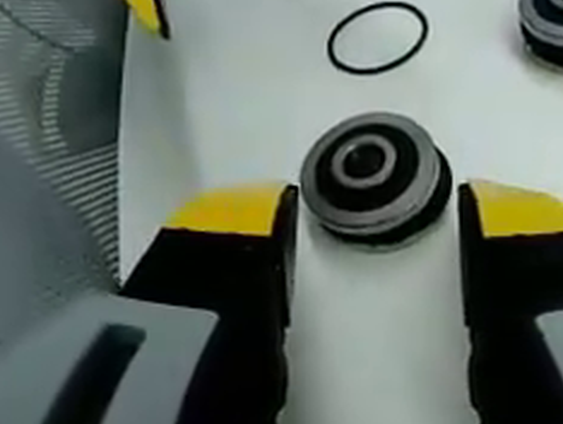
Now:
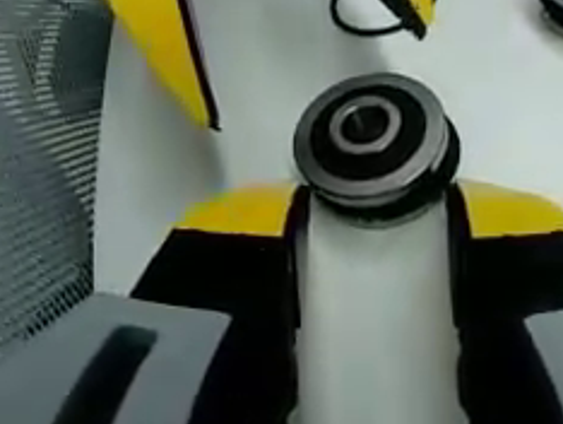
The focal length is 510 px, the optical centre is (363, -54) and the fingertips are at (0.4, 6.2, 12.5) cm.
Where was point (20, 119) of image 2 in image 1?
[31, 159]
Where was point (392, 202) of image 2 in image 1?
[390, 230]
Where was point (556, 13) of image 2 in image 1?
[538, 47]
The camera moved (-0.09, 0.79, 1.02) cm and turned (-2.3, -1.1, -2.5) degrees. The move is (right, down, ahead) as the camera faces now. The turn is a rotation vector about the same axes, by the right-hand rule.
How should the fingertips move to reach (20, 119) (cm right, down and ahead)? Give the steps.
Same point in image 1: (31, 159)
Lens distortion: too large to triangulate
Estimated depth ≈ 16.4 cm
Right of the camera ≈ -13.9 cm
Down from the camera ≈ 7.0 cm
Offset = (right, down, depth) − fingertips = (-13.9, 7.0, 16.4) − (0.4, 6.2, 12.5) = (-14.3, 0.8, 3.9) cm
Would the fingertips close on that exact spot? no
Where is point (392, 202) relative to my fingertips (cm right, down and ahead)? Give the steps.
Same point in image 1: (390, 230)
Lens distortion: too large to triangulate
Estimated depth ≈ 11.4 cm
Right of the camera ≈ 0.7 cm
Down from the camera ≈ 6.3 cm
Offset = (right, down, depth) − fingertips = (0.7, 6.3, 11.4) − (0.4, 6.2, 12.5) = (0.3, 0.1, -1.1) cm
Would the fingertips close on that exact spot? yes
